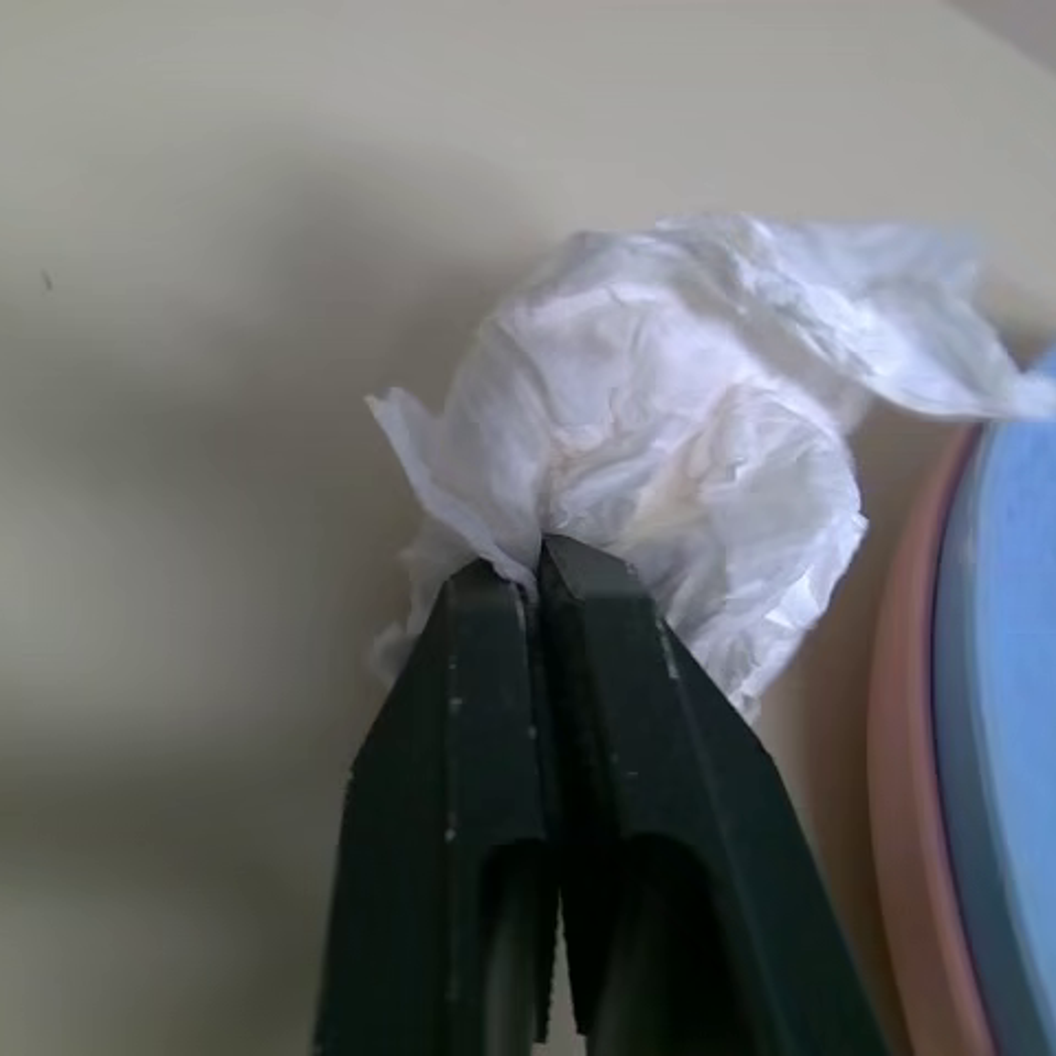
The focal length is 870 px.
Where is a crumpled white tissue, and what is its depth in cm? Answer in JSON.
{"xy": [678, 476], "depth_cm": 10.1}
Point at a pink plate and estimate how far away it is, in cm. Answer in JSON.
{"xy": [898, 773], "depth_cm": 10.0}
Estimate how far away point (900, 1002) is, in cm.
10.2
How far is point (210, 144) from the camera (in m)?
0.13
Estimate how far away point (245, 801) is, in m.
0.09
